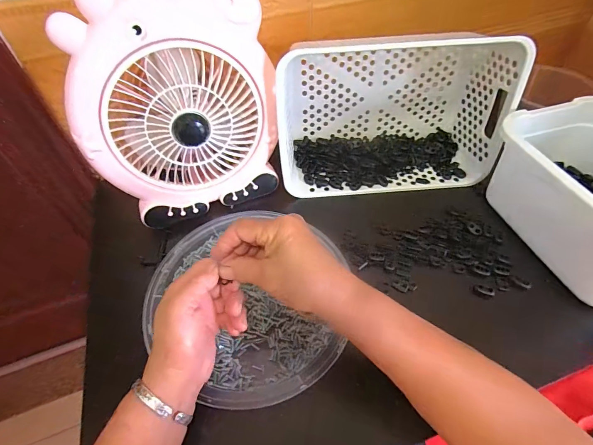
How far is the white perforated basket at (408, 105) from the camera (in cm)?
49.4
